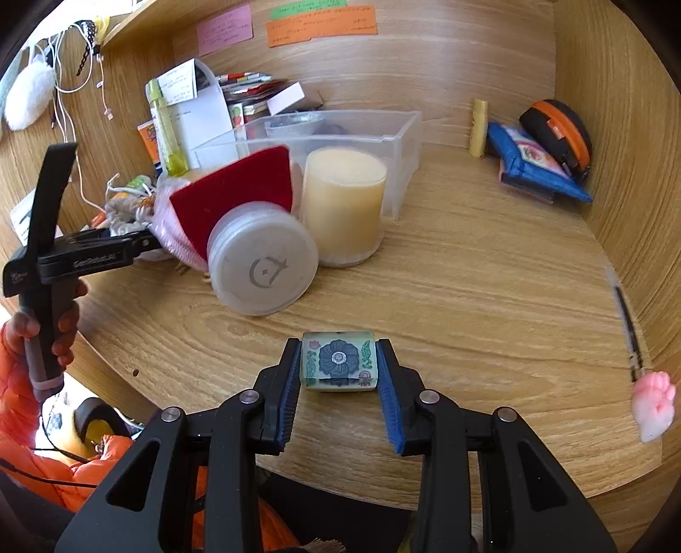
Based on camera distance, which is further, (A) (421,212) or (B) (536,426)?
(A) (421,212)

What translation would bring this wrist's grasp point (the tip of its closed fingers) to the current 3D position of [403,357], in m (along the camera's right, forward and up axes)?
(0.036, 0.007, -0.004)

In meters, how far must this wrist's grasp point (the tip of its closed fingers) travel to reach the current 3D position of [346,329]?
0.03

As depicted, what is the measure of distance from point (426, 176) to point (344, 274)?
204 millimetres

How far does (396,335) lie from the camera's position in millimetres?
147

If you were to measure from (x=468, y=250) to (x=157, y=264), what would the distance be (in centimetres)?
28.9

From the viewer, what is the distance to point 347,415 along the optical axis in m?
0.12

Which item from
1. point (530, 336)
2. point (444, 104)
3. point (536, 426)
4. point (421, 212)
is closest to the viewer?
point (536, 426)

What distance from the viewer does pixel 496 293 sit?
0.524 ft

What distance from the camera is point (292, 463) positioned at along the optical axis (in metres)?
0.10

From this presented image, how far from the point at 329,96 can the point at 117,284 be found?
451 millimetres

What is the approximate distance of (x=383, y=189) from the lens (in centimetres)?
15.7

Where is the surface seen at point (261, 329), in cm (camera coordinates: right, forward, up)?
(-4.7, 15.9, -2.8)

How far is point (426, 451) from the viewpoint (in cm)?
6.0

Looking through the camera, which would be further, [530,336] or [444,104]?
[444,104]

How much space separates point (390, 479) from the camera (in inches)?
3.60

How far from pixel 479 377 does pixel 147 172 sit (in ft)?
2.13

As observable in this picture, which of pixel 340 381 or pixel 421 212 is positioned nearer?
pixel 340 381

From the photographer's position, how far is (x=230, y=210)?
14.4 cm

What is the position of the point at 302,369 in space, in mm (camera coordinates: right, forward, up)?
(-15, 111, -38)

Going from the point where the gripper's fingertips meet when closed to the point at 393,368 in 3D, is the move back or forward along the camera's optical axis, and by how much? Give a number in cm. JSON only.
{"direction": "back", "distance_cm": 3.6}

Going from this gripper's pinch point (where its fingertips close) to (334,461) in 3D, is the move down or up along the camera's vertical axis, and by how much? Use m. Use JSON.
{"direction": "down", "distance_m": 0.044}

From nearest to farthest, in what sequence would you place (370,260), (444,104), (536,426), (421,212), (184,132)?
(536,426) → (370,260) → (421,212) → (444,104) → (184,132)

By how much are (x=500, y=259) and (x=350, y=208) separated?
132 millimetres

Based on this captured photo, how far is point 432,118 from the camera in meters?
0.37

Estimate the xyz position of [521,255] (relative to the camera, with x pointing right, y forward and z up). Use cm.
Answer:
(15.9, 18.5, 2.4)

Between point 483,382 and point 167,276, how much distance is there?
25.7 centimetres
